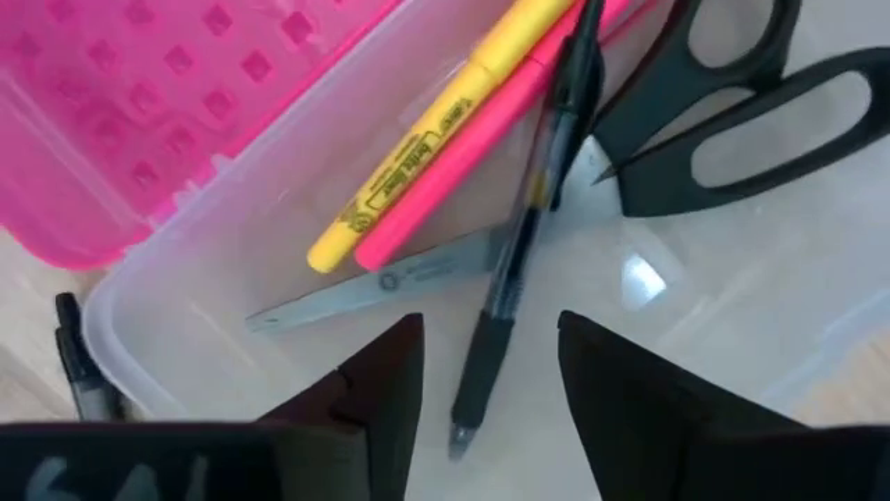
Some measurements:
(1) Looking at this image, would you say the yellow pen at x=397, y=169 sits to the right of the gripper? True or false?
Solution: False
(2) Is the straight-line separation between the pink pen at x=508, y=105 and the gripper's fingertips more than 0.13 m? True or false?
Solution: False
